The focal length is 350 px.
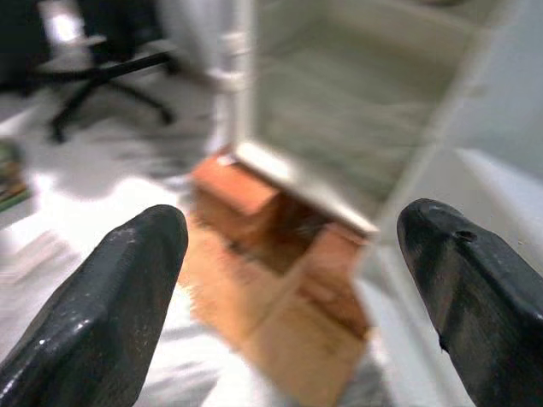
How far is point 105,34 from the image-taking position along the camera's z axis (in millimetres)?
857

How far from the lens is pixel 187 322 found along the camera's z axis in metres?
0.821

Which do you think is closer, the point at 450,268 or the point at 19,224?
the point at 450,268

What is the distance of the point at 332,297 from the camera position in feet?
2.633

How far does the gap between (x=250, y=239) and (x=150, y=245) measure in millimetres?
817

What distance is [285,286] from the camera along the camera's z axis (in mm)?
894

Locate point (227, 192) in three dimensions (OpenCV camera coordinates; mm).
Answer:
(-104, -24, 833)

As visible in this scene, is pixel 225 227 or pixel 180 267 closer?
pixel 180 267

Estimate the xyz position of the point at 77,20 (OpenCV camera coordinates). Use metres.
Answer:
(-0.464, -0.436, 0.834)

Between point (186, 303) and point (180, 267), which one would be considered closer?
point (180, 267)

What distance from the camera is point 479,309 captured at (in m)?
0.066

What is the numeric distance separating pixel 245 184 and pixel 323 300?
33.7 cm

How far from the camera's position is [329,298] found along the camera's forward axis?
0.813m

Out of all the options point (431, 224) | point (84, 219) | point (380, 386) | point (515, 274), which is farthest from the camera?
point (84, 219)

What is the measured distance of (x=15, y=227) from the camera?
3.065ft

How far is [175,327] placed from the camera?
2.663 feet

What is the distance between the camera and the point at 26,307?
2.672 feet

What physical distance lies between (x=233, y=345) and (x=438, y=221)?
800mm

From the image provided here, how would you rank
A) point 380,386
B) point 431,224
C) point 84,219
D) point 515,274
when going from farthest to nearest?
point 84,219, point 380,386, point 431,224, point 515,274

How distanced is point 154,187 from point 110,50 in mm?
387

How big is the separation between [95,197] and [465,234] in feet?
3.585

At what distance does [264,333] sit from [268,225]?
268mm

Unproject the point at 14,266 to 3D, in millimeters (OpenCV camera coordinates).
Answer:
(-640, 157, 871)
